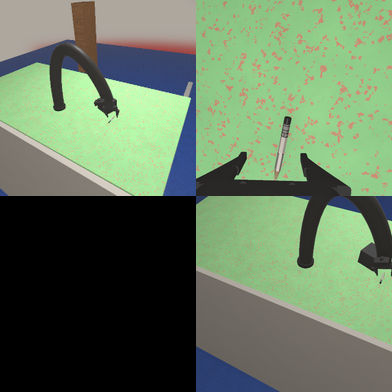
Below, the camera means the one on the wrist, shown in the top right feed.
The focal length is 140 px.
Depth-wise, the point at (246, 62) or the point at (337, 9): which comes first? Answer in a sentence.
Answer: Measured from the camera, the closer of the point at (246, 62) and the point at (337, 9) is the point at (337, 9).
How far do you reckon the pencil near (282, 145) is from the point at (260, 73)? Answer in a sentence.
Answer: A straight line from the pencil near (282, 145) to the point at (260, 73) would be 9 cm long.
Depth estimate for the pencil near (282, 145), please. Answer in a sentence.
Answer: The pencil near (282, 145) has a depth from the camera of 16 cm.
